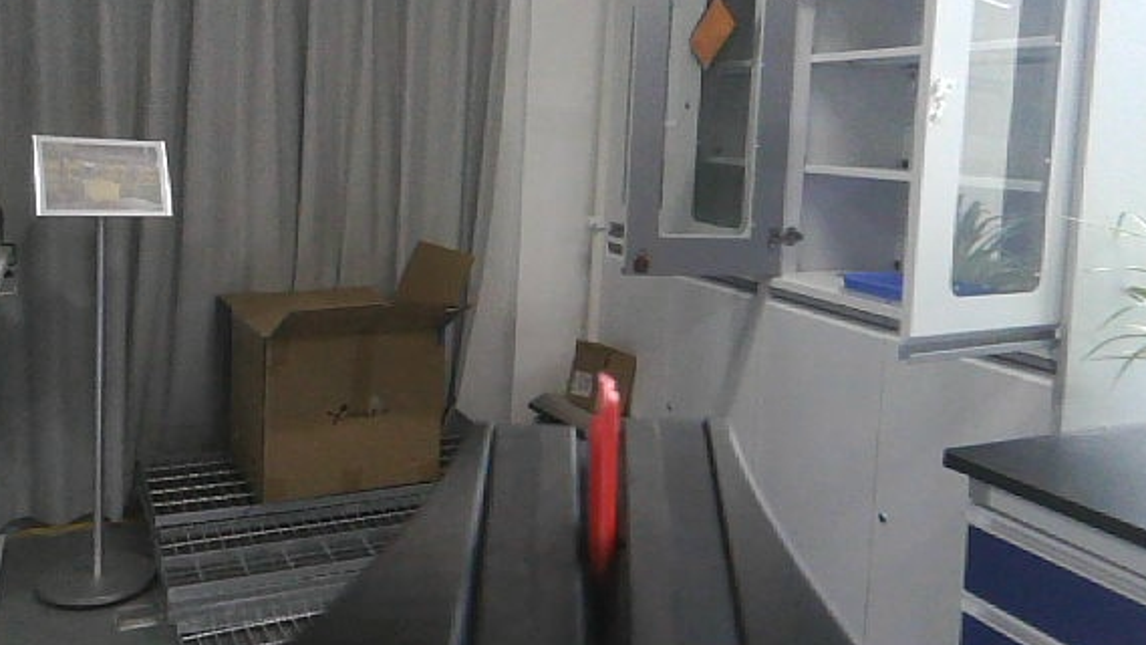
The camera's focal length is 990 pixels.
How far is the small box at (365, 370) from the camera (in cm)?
272.7
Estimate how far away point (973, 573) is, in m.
1.540
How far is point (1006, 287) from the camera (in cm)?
161.5
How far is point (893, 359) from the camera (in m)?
2.050
